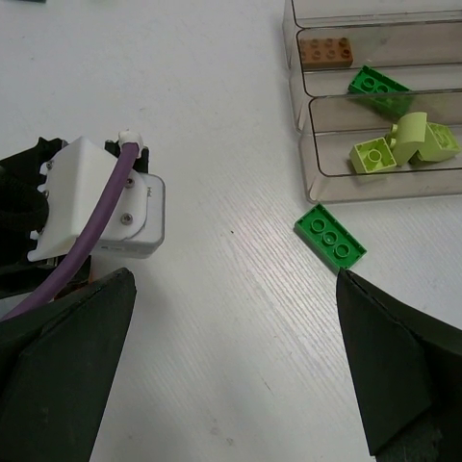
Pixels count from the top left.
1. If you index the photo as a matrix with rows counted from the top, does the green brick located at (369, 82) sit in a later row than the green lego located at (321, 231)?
no
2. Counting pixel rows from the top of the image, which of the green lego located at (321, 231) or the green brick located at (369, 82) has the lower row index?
the green brick
